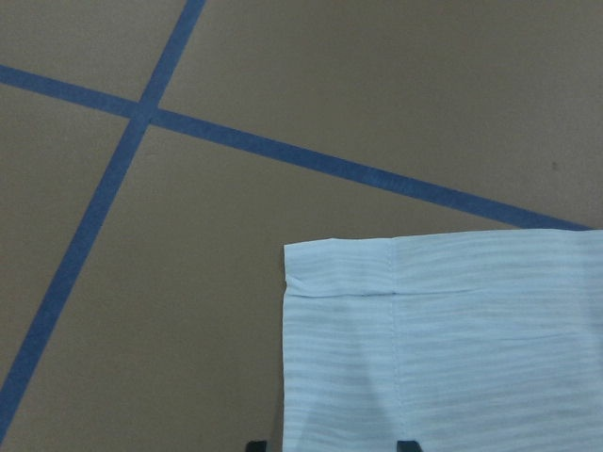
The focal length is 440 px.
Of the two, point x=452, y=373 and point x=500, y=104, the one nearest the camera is point x=452, y=373.
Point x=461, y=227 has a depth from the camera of 0.21 m.
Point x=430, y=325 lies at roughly 0.19 m from the camera.
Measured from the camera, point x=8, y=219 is 0.20 m away.
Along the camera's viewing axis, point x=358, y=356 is 0.19 m out.
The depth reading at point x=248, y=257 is 0.20 m.
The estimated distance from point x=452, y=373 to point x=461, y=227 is 0.07 m.
